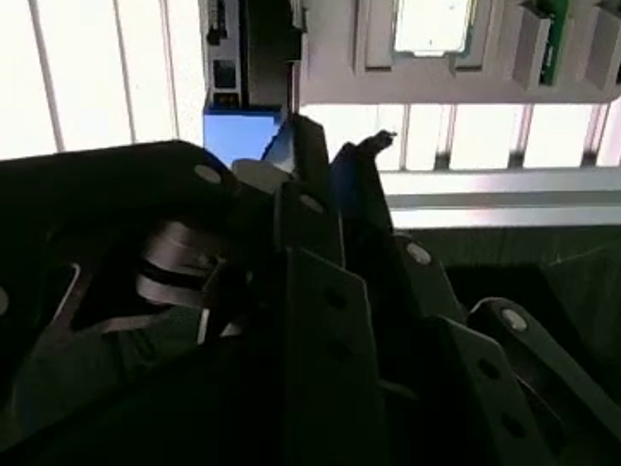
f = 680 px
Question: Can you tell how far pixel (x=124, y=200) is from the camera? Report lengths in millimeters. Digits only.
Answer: 97

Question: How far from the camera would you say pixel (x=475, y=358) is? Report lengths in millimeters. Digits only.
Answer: 95

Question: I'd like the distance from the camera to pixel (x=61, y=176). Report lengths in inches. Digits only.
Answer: 3.7

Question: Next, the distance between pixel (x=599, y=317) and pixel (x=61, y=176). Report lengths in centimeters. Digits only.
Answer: 153.6

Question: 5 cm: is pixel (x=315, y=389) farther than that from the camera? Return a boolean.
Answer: true

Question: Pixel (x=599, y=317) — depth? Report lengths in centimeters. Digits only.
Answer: 147.6

